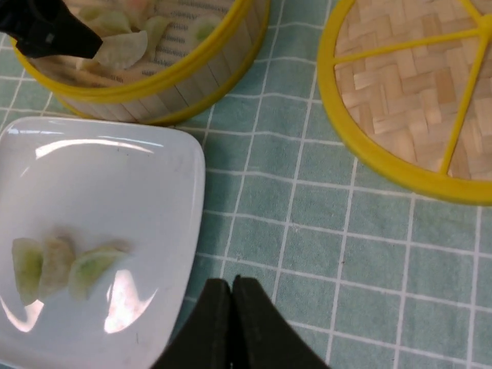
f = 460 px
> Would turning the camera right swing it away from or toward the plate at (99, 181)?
away from
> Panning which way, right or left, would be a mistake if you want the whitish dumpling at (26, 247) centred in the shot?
right
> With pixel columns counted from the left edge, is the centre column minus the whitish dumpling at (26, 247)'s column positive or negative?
positive
